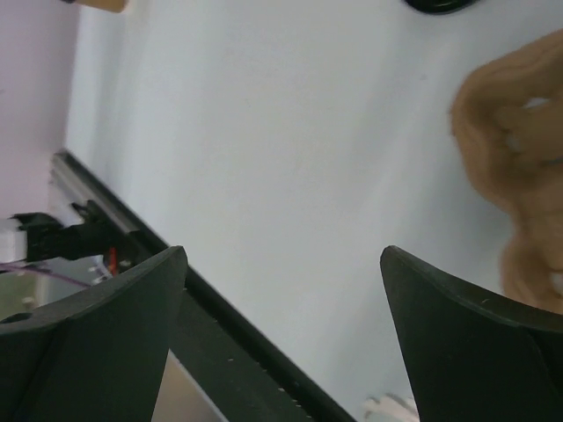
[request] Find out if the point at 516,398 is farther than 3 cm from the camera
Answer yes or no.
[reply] yes
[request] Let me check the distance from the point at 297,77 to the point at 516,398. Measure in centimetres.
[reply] 36.0 cm
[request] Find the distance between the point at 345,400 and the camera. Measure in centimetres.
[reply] 37.1 cm
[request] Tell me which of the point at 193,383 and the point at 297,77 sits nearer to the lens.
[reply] the point at 297,77
